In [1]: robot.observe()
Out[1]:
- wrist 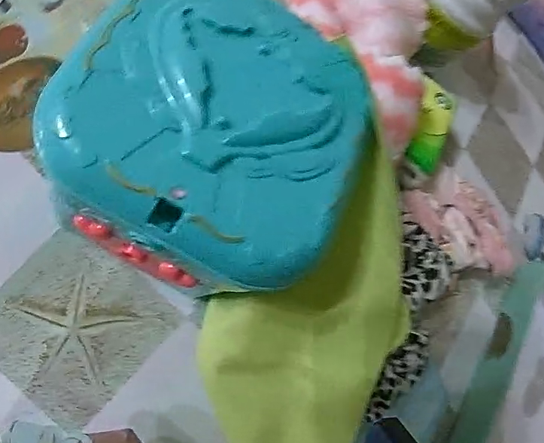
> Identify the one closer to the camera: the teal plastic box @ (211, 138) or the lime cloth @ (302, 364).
teal plastic box
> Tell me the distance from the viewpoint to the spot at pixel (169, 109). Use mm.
104
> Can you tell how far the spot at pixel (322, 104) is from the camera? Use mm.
122
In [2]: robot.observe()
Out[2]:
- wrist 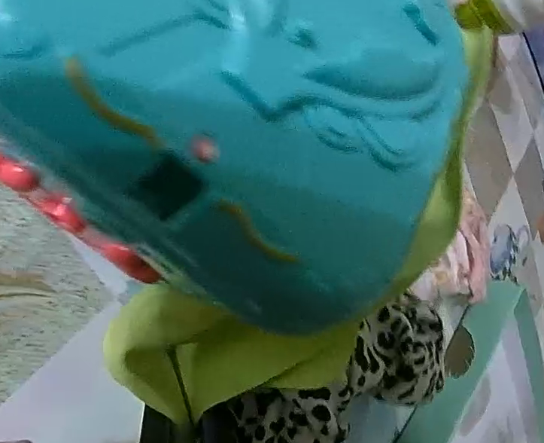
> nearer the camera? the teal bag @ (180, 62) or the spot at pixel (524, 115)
teal bag @ (180, 62)
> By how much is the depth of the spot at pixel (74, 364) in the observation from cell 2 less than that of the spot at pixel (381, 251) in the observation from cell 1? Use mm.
31
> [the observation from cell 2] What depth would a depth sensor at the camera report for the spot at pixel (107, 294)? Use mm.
127
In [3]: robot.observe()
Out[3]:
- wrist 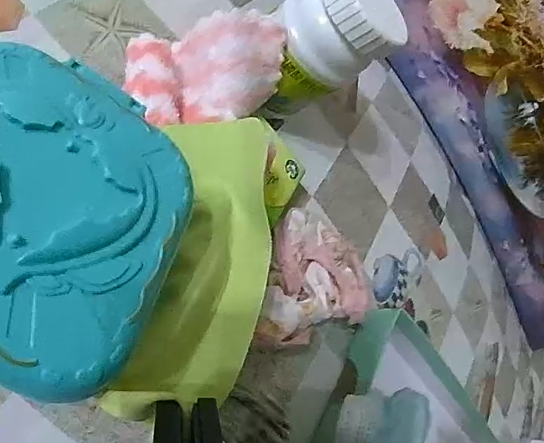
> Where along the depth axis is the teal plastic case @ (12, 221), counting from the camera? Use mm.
90
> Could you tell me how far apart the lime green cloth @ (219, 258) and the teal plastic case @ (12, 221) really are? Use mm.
68
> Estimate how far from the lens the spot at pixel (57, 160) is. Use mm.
101
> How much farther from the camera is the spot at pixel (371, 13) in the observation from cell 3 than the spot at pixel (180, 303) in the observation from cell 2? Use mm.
114
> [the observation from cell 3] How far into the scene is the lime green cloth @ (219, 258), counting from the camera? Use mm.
144
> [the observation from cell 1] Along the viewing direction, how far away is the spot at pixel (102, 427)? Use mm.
157
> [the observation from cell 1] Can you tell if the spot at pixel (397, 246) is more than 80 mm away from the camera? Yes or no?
yes
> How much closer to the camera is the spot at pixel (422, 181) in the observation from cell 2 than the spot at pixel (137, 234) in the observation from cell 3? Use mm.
39
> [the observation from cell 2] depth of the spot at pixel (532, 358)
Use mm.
283
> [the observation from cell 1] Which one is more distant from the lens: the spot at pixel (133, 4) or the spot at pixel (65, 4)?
spot at pixel (65, 4)
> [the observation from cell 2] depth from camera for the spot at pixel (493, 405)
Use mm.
289
